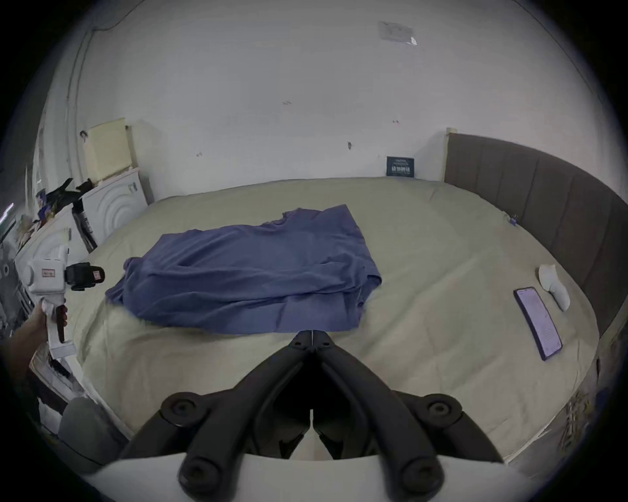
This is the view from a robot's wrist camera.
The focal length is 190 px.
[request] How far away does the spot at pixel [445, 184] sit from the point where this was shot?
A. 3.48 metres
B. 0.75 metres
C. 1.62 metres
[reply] B
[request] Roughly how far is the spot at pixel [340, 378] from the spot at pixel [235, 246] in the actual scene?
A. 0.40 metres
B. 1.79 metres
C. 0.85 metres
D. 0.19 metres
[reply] A
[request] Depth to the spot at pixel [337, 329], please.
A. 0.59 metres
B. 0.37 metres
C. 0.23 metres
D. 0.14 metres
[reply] C
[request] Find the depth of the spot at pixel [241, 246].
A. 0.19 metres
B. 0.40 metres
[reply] B
